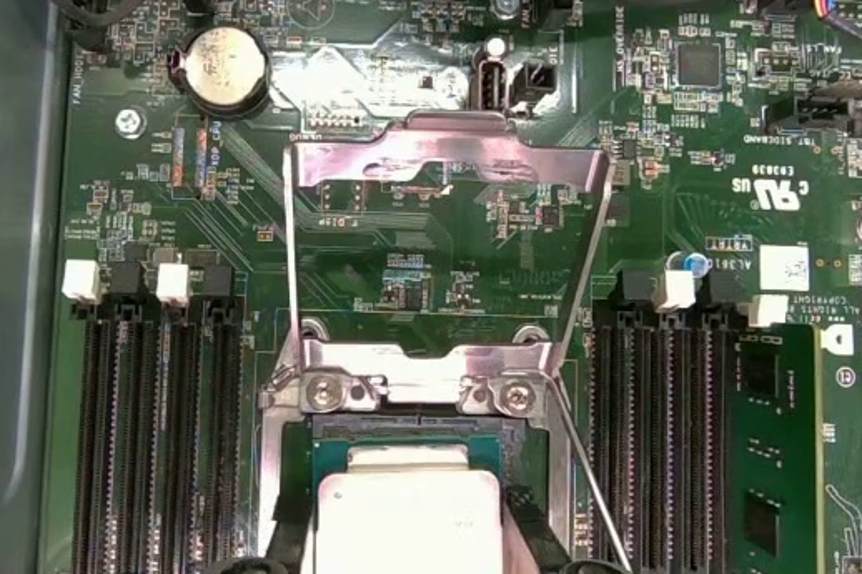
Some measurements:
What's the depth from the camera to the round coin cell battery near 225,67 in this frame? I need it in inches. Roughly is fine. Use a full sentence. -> The distance between the lens and the round coin cell battery near 225,67 is 6 inches.
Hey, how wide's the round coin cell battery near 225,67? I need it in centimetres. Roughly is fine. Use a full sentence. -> The round coin cell battery near 225,67 has a width of 2 centimetres.
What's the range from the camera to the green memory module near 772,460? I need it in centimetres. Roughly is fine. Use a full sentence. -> The green memory module near 772,460 appears at a camera distance of 14 centimetres.
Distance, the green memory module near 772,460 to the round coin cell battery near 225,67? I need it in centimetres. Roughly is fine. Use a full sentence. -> The direct distance between the green memory module near 772,460 and the round coin cell battery near 225,67 works out to 16 centimetres.
